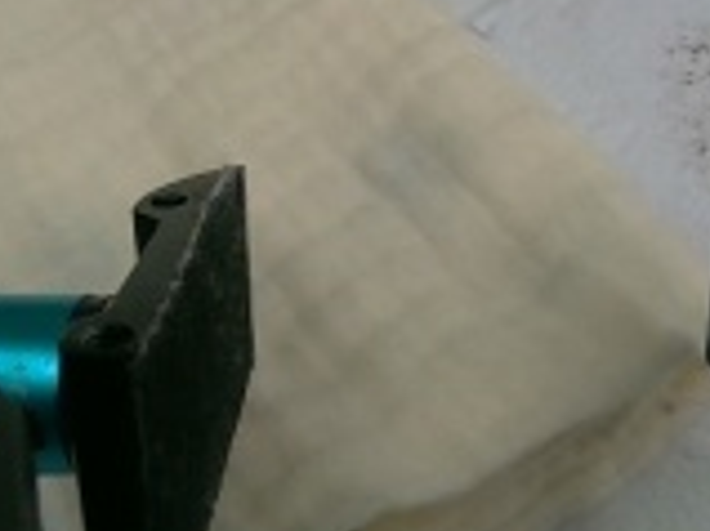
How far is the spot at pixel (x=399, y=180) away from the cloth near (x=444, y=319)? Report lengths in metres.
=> roughly 0.022 metres
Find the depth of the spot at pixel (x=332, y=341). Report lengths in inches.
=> roughly 4.3 inches
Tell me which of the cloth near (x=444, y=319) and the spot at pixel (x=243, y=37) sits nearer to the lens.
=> the cloth near (x=444, y=319)
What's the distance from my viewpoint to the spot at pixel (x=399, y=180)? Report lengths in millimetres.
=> roughly 123 millimetres
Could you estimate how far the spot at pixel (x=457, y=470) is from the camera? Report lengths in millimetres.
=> roughly 108 millimetres
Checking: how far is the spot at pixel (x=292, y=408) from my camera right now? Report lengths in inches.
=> roughly 4.2 inches
